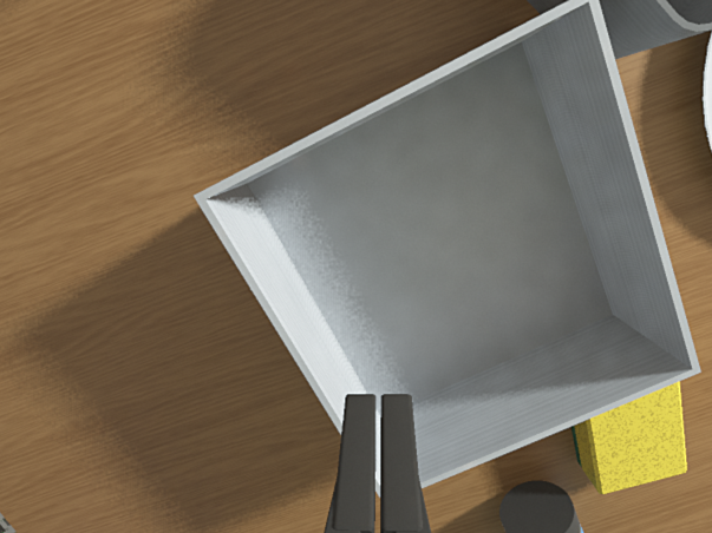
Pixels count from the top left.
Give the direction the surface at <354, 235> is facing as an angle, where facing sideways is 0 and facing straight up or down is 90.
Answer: roughly 90°
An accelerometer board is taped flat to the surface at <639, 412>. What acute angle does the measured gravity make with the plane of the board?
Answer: roughly 90°
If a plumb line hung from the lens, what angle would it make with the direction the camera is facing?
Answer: roughly 16°
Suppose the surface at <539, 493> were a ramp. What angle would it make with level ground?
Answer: roughly 90°
